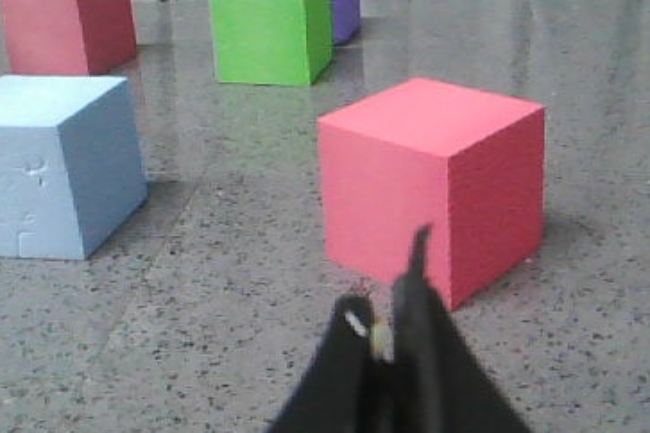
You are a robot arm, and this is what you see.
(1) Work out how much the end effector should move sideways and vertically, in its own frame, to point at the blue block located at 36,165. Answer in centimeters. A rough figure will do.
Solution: Left by 13 centimeters, down by 7 centimeters.
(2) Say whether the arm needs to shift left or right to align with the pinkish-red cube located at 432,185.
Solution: Right.
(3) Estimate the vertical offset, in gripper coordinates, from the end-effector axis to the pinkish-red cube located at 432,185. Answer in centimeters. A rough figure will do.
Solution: Down by 5 centimeters.
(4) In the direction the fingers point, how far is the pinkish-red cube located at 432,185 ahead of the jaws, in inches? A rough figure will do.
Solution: 7 inches.
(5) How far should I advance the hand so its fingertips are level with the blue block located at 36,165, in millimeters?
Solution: 220 millimeters.
